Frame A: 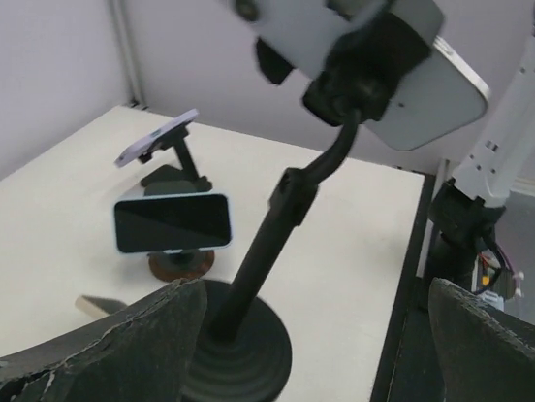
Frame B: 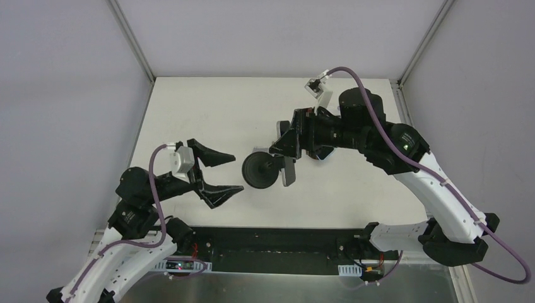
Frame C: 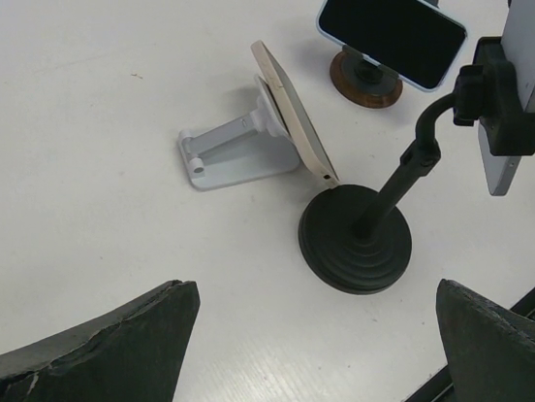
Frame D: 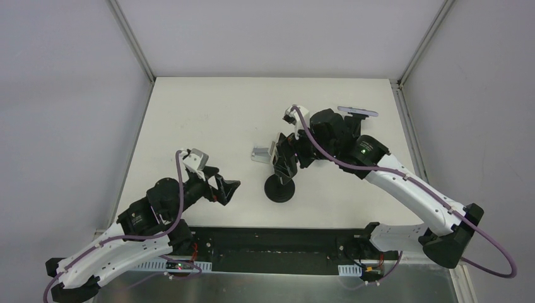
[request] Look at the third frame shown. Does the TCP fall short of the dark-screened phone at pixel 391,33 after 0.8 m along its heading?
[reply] No.
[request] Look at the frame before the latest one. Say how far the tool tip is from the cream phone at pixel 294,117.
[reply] My estimate: 0.246 m.
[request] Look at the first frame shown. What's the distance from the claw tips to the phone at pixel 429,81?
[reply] Roughly 0.112 m.
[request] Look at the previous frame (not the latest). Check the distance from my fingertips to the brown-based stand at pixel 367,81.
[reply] About 0.412 m from the brown-based stand at pixel 367,81.
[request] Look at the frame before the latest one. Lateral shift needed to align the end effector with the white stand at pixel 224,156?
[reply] It comes to 0.088 m to the left.
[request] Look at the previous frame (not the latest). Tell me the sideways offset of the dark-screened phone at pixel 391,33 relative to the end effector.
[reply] Roughly 0.077 m to the right.
